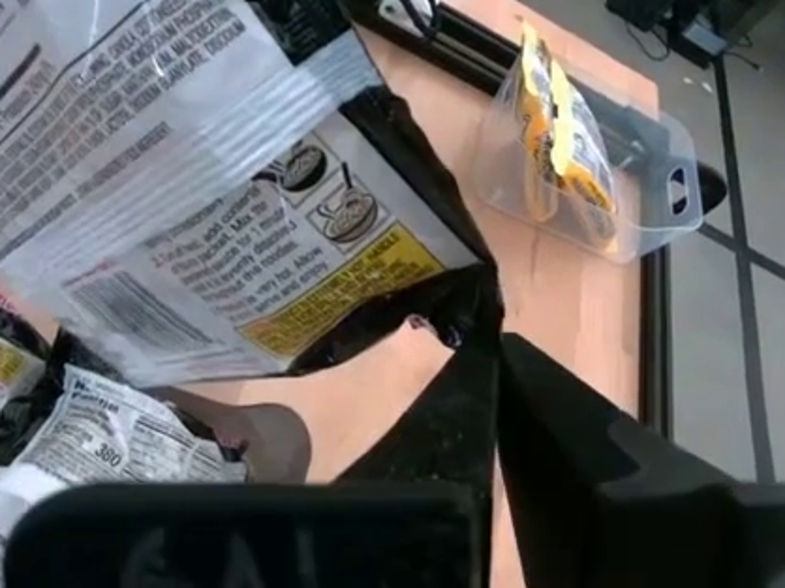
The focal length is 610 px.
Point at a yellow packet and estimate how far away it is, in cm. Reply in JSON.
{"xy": [579, 149], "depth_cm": 49.0}
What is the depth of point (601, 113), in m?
0.66
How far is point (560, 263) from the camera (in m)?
0.55
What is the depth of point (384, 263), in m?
0.11
